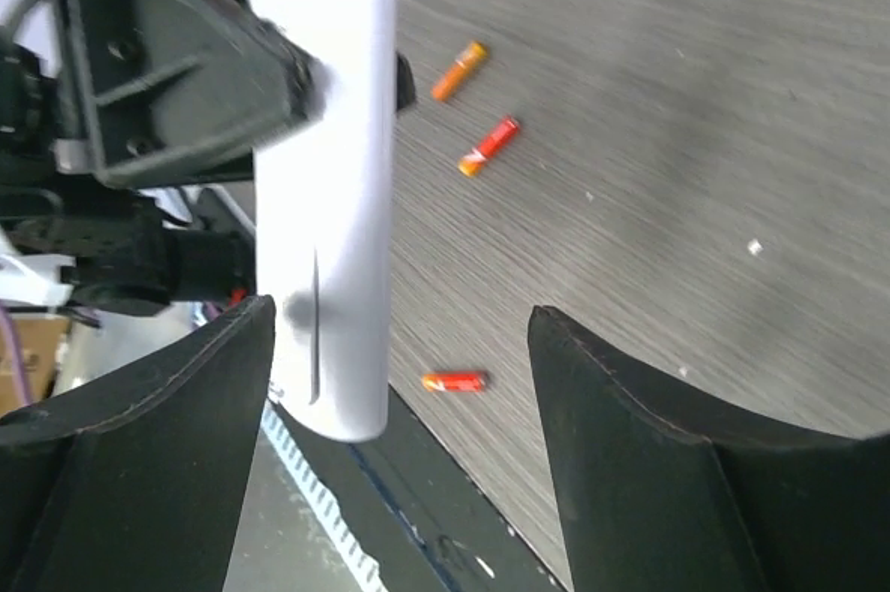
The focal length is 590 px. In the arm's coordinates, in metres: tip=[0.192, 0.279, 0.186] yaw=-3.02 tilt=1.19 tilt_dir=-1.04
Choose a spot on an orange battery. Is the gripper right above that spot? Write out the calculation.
Orange battery: at (474, 54)
Going straight down, the gripper lands at: (666, 320)
Gap right in the picture: about -0.097 m
Gap up in the picture: about 0.156 m
Picture right, in the arm's axes = (cos(yaw), sin(yaw)) = (cos(-3.02), sin(-3.02)) = (-0.993, -0.121)
Picture up, in the arm's axes = (-sin(yaw), cos(yaw)) = (0.121, -0.993)
Move = gap right * picture right + gap up * picture up = -0.097 * (-0.993, -0.121) + 0.156 * (0.121, -0.993) = (0.115, -0.143) m
New position = tip + move = (0.192, 0.279) + (0.115, -0.143) = (0.307, 0.136) m
Length of the move = sqrt(0.115^2 + (-0.143)^2) = 0.184 m
Lined up (within 0.02 m)? 0.184 >= 0.02, so no
